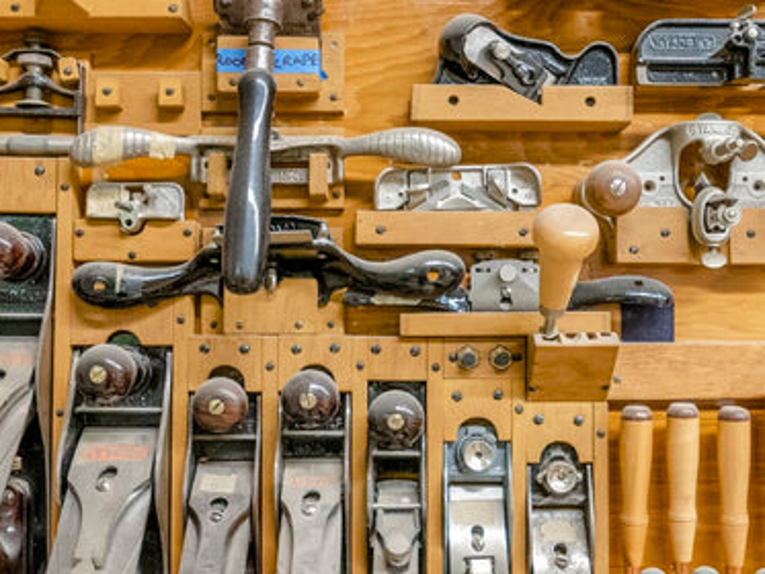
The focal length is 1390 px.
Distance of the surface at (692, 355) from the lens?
37.8in

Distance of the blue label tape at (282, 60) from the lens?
39.1in

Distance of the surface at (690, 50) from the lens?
39.2in

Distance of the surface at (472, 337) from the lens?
38.0in

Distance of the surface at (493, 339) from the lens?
38.0in

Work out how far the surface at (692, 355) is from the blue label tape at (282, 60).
14.0in

